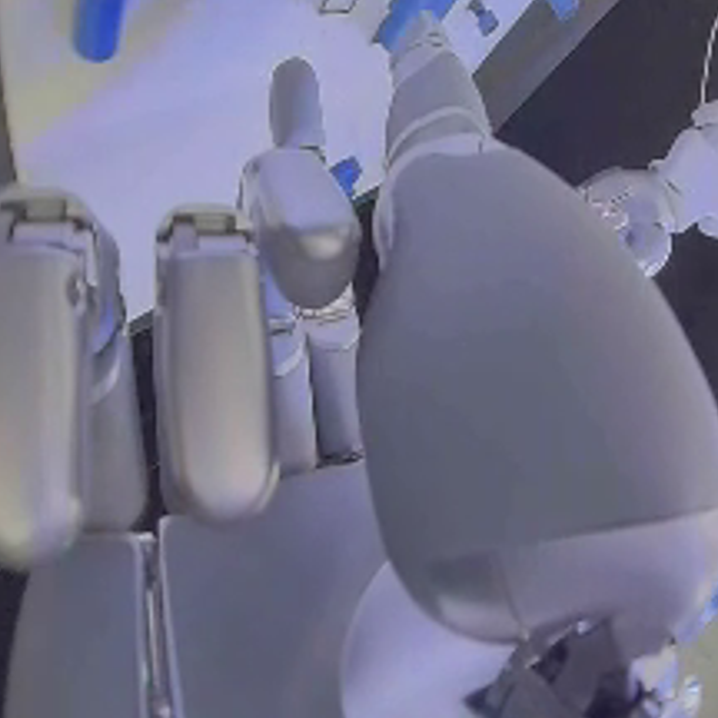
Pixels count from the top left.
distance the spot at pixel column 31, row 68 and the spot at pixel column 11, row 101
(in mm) 13 millimeters
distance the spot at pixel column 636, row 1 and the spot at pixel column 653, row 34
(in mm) 51 millimeters
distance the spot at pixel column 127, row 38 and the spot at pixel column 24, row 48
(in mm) 33 millimeters
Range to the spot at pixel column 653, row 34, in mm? 514 millimeters
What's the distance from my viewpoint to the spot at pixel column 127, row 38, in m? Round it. 0.11 meters
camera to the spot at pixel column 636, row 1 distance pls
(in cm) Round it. 51 centimeters
